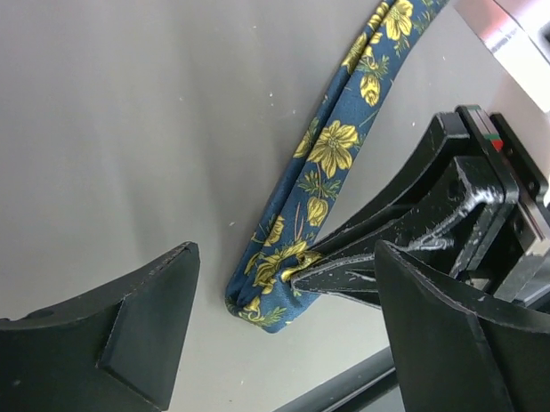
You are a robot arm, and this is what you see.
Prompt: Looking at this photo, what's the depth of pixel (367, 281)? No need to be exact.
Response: 19 cm

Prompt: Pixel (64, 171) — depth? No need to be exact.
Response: 18 cm

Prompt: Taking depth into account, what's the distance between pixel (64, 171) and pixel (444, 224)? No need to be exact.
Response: 19 cm

